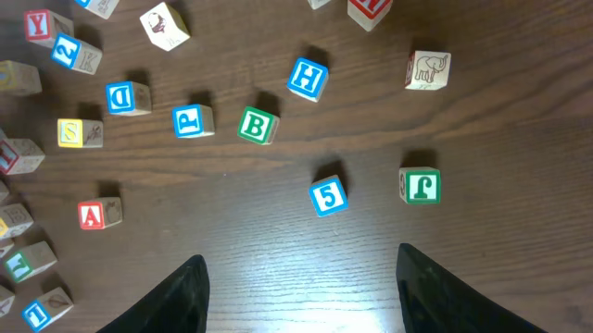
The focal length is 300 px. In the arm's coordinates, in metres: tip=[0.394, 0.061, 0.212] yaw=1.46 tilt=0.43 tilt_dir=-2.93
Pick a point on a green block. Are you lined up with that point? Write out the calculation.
Green block: pixel (419, 178)
Going straight down, the gripper lands at: (323, 197)
Offset right in the picture ~ 0.086 m
Offset up in the picture ~ 0.019 m
Picture right, in the arm's axes = (cos(yaw), sin(yaw)) = (cos(1.46), sin(1.46)) = (0.111, 0.994)
Picture up, in the arm's axes = (-sin(yaw), cos(yaw)) = (-0.994, 0.111)
Move = offset right * picture right + offset up * picture up = 0.086 * (0.111, 0.994) + 0.019 * (-0.994, 0.111) = (-0.009, 0.088) m
New position = tip + move = (0.394, 0.061) + (-0.009, 0.088) = (0.385, 0.149) m
Distance to move = sqrt((-0.009)**2 + 0.088**2) = 0.088 m
Lined up (within 0.02 m)? 0.088 >= 0.02, so no
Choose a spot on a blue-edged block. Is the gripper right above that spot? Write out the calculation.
Blue-edged block: pixel (326, 190)
Going straight down, the gripper lands at: (323, 197)
Offset right in the picture ~ 0.003 m
Offset up in the picture ~ 0.006 m
Picture right, in the arm's axes = (cos(yaw), sin(yaw)) = (cos(1.46), sin(1.46)) = (0.111, 0.994)
Picture up, in the arm's axes = (-sin(yaw), cos(yaw)) = (-0.994, 0.111)
Move = offset right * picture right + offset up * picture up = 0.003 * (0.111, 0.994) + 0.006 * (-0.994, 0.111) = (-0.006, 0.004) m
New position = tip + move = (0.394, 0.061) + (-0.006, 0.004) = (0.388, 0.065) m
Distance to move = sqrt((-0.006)**2 + 0.004**2) = 0.007 m
Lined up (within 0.02 m)? 0.007 < 0.02, so yes
